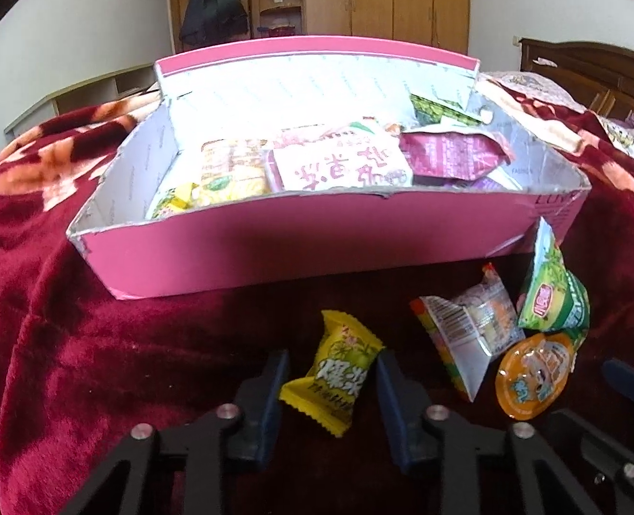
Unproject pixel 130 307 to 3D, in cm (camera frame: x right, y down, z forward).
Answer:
(-9.2, 2.2, 12.1)

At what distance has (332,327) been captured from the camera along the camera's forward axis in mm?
108

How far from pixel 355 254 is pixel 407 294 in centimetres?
3.1

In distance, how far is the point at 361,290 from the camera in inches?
5.03

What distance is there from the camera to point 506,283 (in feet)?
0.433

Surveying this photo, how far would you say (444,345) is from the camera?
0.359ft

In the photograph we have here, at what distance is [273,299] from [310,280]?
0.061 ft

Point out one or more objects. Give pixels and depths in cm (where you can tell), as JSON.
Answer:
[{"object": "yellow candy pack", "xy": [336, 375], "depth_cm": 9.9}, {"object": "clear wrapped snack", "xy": [469, 331]}, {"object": "green pea bag", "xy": [553, 288], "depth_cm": 9.8}, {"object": "orange jelly cup", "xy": [534, 375], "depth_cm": 9.2}, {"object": "wooden headboard", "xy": [627, 75]}, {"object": "pink box", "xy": [293, 247], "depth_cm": 11.4}]

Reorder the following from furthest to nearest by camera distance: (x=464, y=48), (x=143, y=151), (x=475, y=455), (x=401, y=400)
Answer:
(x=464, y=48), (x=143, y=151), (x=401, y=400), (x=475, y=455)

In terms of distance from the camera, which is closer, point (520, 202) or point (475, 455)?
point (475, 455)

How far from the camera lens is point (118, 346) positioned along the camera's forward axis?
10.7 cm

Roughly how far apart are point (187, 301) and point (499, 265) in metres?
0.160

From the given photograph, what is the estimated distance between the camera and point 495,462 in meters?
0.054

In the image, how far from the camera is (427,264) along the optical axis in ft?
0.442

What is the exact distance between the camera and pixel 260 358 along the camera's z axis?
112 mm

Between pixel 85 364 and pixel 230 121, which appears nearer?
pixel 85 364

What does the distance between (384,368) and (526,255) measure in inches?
4.58

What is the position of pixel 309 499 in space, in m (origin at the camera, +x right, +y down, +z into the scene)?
(-0.004, 0.085, 0.077)
